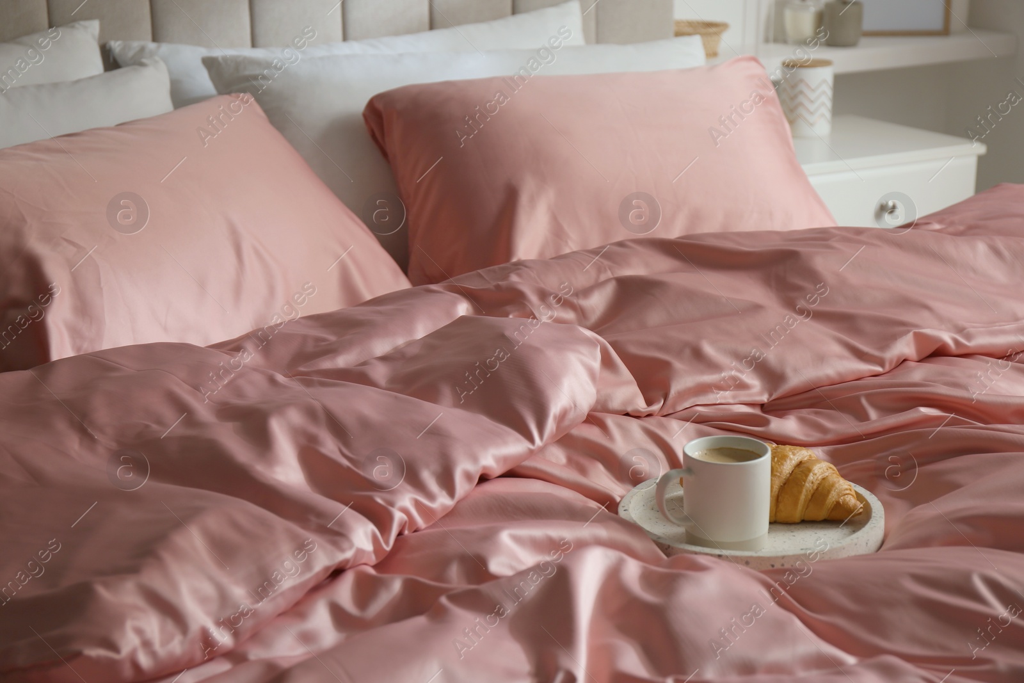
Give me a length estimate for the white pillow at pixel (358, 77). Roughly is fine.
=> 2 feet
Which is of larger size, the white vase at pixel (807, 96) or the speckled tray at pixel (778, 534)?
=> The speckled tray
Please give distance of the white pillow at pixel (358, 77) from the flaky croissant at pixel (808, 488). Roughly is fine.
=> 3 feet
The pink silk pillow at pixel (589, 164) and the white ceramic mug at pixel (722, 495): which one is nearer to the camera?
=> The white ceramic mug
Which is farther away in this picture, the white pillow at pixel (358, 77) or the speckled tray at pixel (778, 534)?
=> The white pillow
